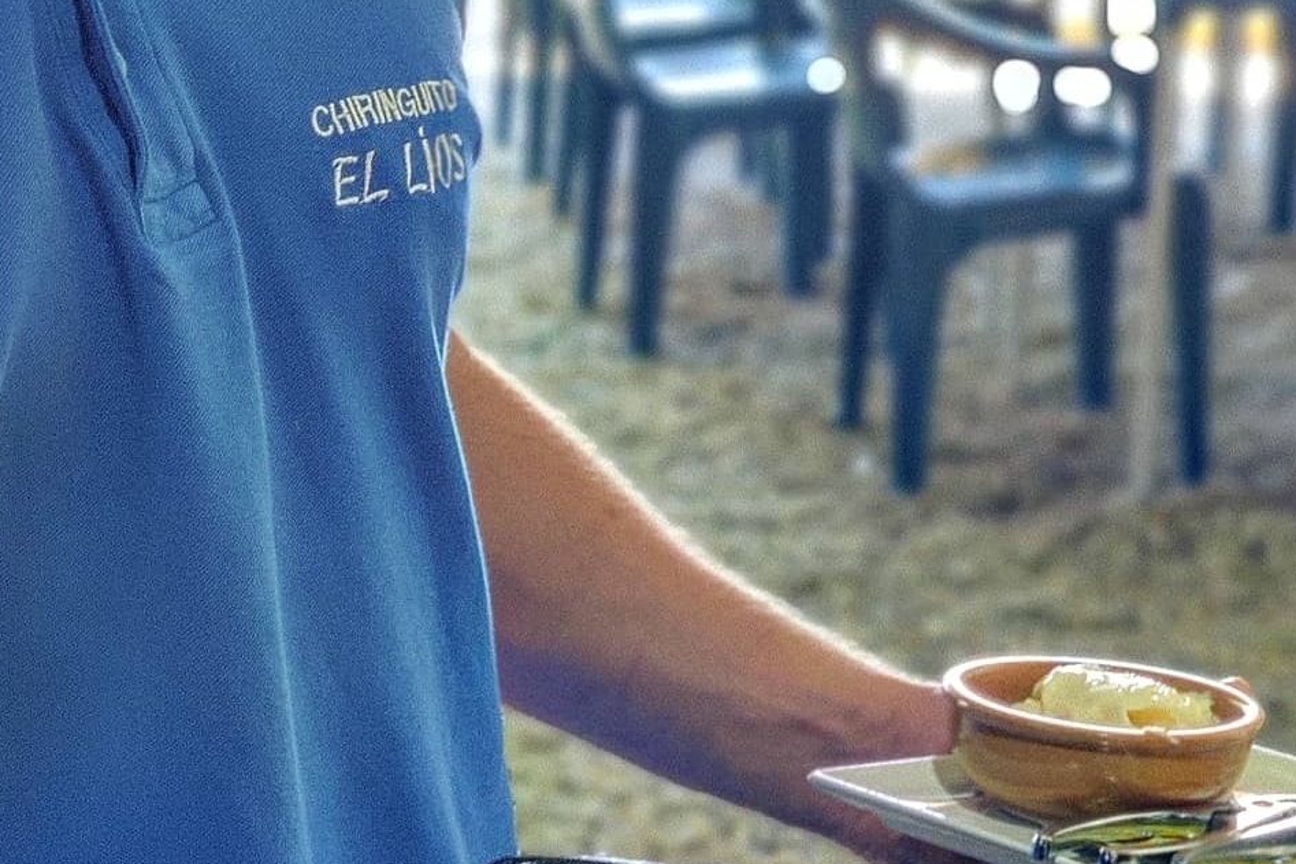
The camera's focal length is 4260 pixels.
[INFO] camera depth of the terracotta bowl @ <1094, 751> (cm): 138.9
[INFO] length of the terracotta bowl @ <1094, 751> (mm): 96
